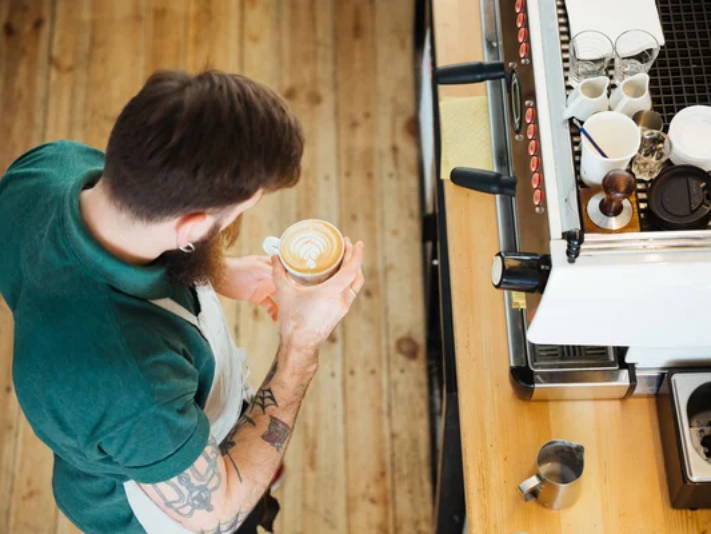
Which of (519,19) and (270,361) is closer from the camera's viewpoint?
(519,19)

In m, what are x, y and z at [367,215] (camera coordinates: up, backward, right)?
(0.18, -2.78, 0.04)

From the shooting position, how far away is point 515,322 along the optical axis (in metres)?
1.66

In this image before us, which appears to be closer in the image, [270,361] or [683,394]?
[683,394]

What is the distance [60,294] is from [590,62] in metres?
0.94

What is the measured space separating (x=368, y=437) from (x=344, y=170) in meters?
0.94

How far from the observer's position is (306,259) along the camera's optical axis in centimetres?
149

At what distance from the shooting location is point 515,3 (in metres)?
1.55

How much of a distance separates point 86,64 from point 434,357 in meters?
1.71

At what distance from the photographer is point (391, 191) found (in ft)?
9.24

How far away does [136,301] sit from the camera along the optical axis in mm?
1240

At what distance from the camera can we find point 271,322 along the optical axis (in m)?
2.67

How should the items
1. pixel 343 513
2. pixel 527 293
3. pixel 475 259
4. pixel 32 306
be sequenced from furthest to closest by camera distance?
pixel 343 513 > pixel 475 259 > pixel 527 293 > pixel 32 306

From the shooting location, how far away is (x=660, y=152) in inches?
51.1

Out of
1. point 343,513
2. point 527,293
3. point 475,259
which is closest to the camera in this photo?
point 527,293

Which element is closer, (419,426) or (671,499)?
(671,499)

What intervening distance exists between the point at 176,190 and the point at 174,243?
15 cm

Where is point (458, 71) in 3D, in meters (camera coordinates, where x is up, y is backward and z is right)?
(0.41, -1.67, 0.21)

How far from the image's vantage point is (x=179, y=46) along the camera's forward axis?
3.03m

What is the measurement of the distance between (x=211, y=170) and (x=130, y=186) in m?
0.12

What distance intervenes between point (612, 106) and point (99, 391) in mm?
931

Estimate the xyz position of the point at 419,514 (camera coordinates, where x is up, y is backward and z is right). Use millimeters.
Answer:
(-746, -2419, 193)

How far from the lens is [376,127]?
2.91 m
